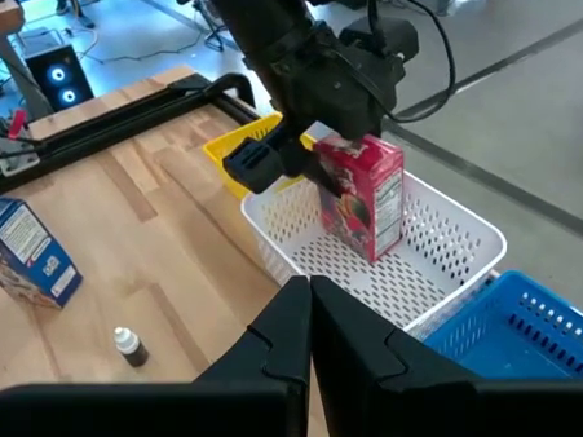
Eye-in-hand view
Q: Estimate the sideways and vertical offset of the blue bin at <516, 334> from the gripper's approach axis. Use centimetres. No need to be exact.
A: 19 right, then 16 down
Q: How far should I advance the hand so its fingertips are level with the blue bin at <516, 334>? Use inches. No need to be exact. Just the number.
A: 8
